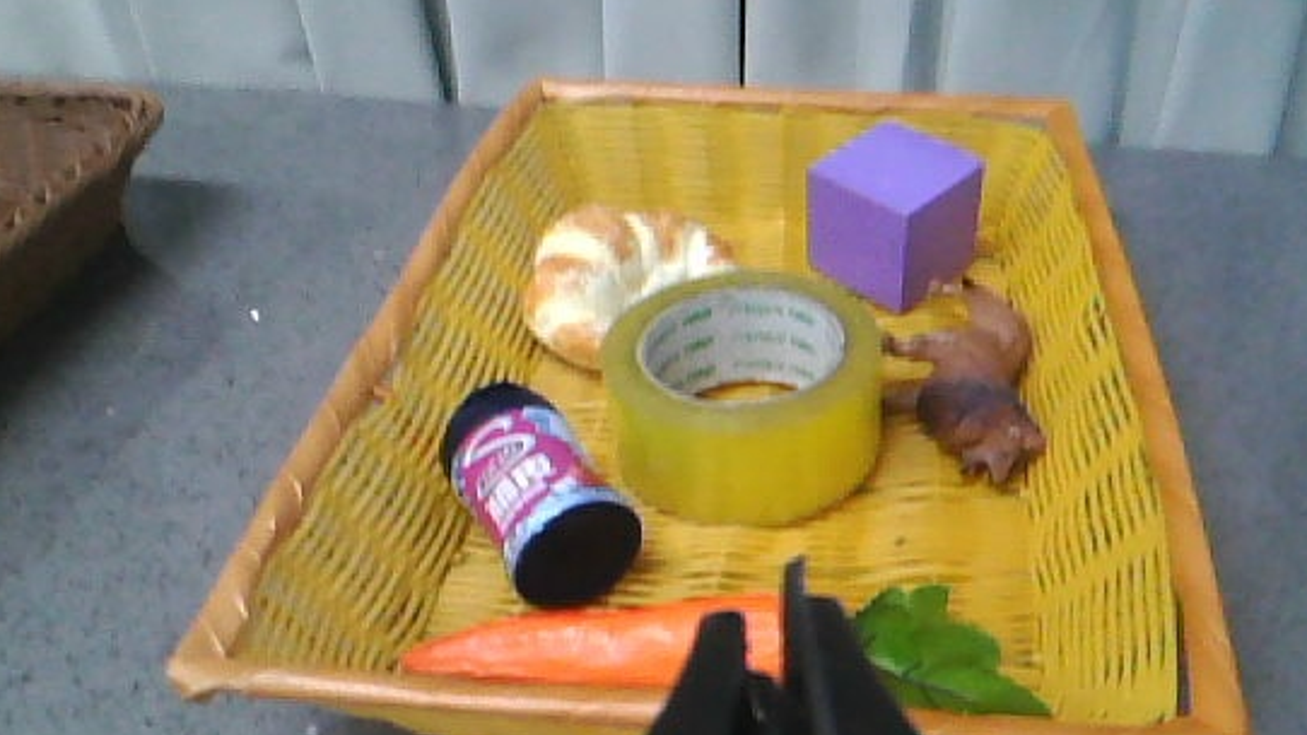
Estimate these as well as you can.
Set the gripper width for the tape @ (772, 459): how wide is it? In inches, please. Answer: The tape @ (772, 459) has a width of 3.9 inches.
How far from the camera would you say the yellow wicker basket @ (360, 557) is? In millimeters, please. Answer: The distance between the lens and the yellow wicker basket @ (360, 557) is 394 millimeters.
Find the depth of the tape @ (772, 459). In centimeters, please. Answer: The tape @ (772, 459) lies at roughly 42.8 centimeters from the camera.
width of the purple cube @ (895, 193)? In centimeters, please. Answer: The real width of the purple cube @ (895, 193) is roughly 8.0 centimeters.
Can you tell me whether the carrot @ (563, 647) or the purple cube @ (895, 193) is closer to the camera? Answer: Measured from the camera, the closer of the carrot @ (563, 647) and the purple cube @ (895, 193) is the carrot.
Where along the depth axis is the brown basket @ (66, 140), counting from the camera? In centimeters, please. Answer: The brown basket @ (66, 140) sits 62.7 centimeters from the camera.
